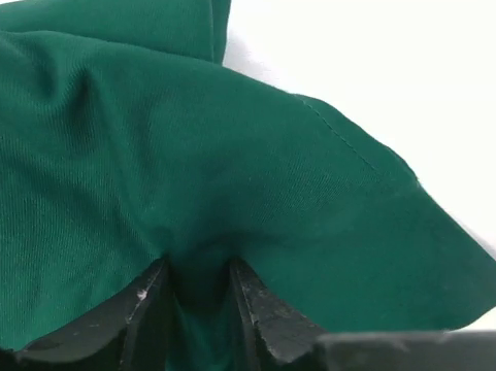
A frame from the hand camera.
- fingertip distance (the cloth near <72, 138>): 6.3 centimeters.
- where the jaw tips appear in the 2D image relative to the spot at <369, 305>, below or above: Above.
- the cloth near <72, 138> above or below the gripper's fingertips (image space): Above.
